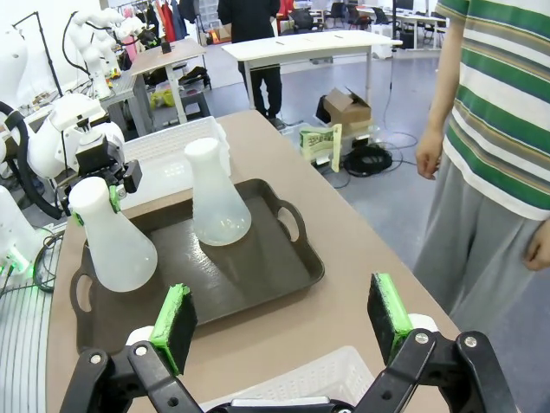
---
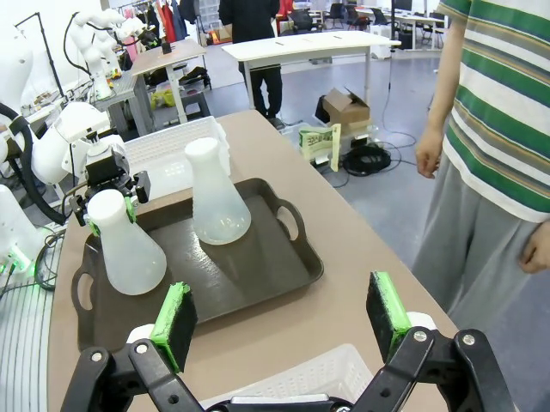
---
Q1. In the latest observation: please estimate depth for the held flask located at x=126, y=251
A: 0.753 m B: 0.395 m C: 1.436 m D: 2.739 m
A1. B

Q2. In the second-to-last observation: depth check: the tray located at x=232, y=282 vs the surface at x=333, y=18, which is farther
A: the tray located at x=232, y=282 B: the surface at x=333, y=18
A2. B

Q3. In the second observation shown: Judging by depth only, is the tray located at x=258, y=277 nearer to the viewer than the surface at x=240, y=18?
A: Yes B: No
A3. A

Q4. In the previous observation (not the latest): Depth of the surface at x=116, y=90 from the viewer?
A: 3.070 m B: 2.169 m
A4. B

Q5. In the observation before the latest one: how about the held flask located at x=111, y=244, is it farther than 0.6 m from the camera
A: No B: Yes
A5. A

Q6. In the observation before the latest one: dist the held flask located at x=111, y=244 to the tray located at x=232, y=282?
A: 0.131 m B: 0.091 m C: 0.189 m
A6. C

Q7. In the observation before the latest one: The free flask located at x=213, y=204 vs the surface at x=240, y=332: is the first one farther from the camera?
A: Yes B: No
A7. A

